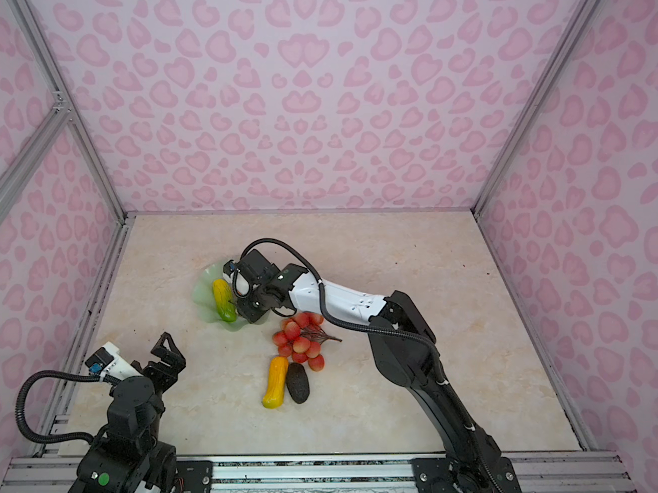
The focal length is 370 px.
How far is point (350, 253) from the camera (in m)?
1.129
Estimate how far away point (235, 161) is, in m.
1.122
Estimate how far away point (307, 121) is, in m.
1.033
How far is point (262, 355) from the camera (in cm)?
92.2
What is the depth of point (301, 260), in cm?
73.6
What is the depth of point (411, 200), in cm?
124.2
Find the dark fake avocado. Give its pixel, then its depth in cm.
(296, 372), 86.8 cm
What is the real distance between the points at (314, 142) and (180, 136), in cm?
38.1
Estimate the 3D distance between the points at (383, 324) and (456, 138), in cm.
74.5
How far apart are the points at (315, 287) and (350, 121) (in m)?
0.563
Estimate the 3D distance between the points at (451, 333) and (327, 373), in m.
0.340
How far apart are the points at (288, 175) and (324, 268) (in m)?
0.310
